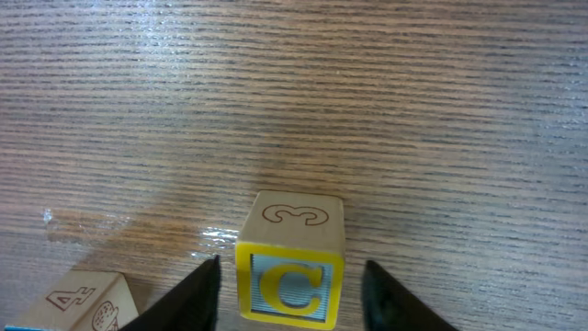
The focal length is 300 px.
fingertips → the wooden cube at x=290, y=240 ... 0.8 inches
